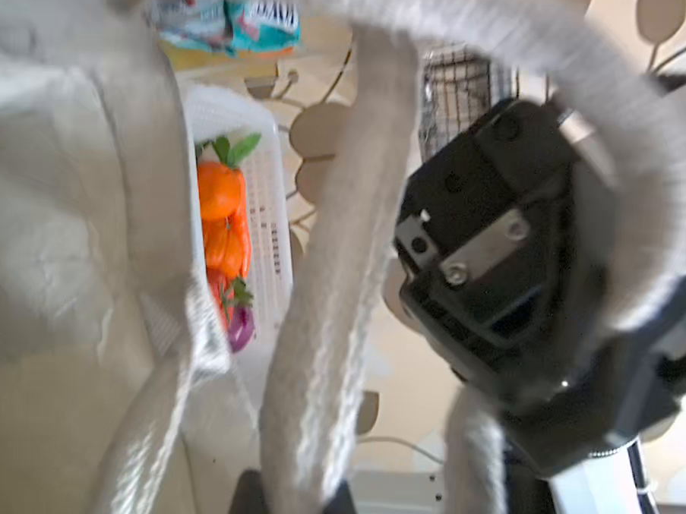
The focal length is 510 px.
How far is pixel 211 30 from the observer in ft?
1.04

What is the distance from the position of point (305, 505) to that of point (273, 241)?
0.65m

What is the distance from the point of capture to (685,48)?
0.63m

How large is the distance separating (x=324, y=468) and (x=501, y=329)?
89 millimetres

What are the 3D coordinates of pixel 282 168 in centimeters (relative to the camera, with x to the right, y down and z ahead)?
(-9.5, -12.7, 76.2)

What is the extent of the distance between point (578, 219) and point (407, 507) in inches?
16.46

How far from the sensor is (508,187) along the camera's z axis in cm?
16.4

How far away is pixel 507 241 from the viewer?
15.5 cm

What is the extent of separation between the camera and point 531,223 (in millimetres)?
152

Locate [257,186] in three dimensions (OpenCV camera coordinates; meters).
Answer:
(-0.122, -0.093, 0.695)

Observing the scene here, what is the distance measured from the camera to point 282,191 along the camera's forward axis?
71.2cm

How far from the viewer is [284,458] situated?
0.08m

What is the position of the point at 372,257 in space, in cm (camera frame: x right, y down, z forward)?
(0.5, 0.0, 8.9)

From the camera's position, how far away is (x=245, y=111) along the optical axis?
603 mm

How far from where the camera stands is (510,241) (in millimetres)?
154

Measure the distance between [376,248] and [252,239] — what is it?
0.63 meters
